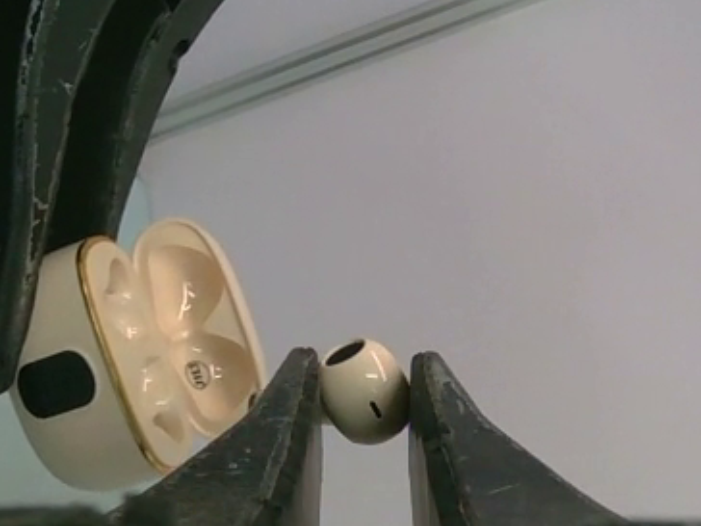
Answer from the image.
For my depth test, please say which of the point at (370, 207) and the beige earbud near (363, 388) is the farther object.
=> The point at (370, 207).
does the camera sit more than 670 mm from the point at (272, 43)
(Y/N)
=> Y.
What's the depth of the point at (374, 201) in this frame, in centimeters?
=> Around 90.5 cm.
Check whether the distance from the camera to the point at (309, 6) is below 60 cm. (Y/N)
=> N.
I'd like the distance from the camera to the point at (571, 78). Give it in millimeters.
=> Around 879 mm.
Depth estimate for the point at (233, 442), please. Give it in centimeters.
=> Around 10.1 cm.
